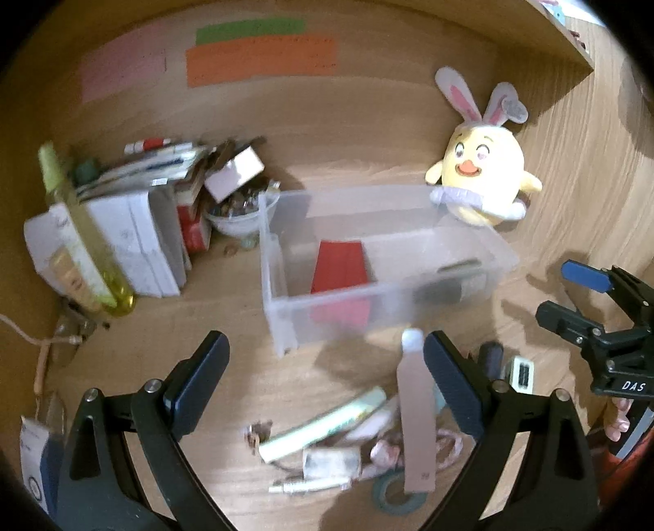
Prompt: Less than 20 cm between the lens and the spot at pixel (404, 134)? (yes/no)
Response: No.

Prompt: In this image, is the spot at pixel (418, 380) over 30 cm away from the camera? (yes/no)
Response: No.

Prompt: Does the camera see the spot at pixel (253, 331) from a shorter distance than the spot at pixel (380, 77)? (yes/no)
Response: Yes.

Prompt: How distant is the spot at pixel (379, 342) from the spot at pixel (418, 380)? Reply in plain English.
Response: That's roughly 5.9 cm.

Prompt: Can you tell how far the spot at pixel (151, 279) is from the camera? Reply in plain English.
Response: Approximately 23.6 cm.

